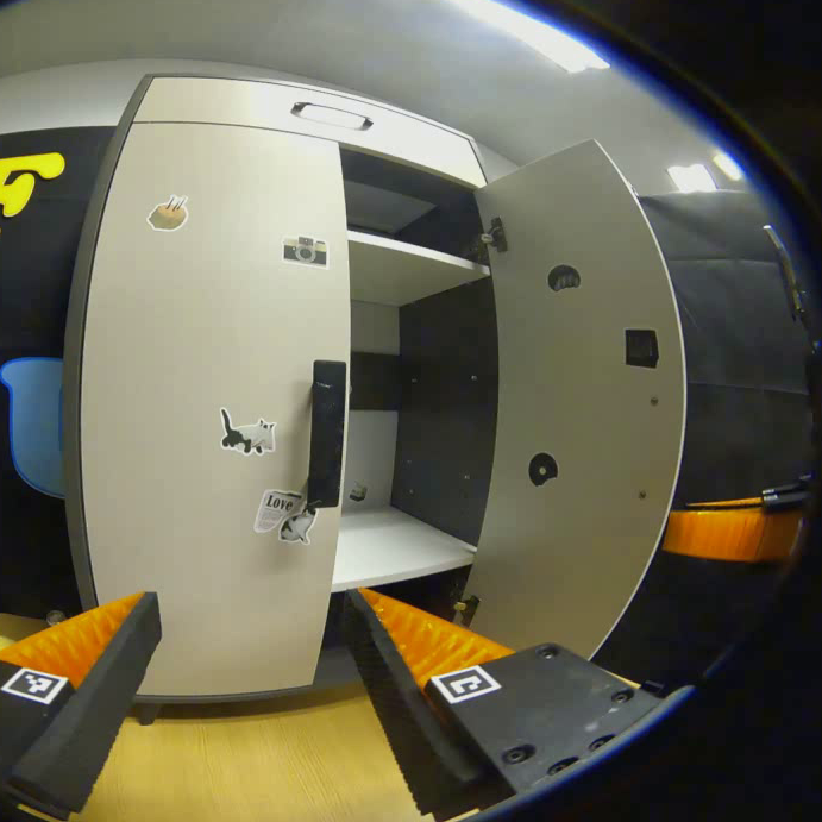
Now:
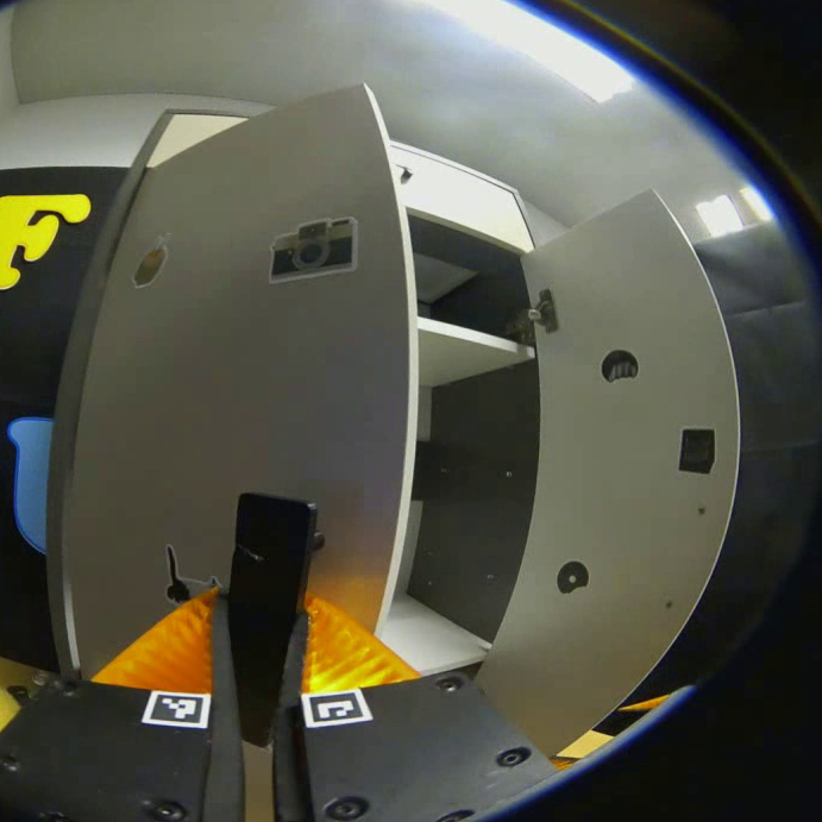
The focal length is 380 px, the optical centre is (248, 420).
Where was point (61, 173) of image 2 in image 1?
[35, 136]
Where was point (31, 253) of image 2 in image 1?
[10, 209]
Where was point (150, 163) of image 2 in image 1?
[133, 122]
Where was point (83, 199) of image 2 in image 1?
[57, 156]
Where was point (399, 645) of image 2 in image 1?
[391, 541]
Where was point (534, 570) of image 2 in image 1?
[506, 468]
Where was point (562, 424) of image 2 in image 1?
[515, 332]
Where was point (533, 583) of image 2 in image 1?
[507, 480]
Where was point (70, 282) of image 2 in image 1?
[56, 231]
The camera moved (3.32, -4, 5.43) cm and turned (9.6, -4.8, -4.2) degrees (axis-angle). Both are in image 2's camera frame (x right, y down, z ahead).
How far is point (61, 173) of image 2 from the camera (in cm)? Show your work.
In image 1: (35, 136)
Lens distortion: too large to triangulate
Depth by eye ≈ 63.6 cm
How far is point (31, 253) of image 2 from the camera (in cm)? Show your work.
In image 1: (10, 209)
Lens distortion: too large to triangulate
Depth by eye ≈ 60.8 cm
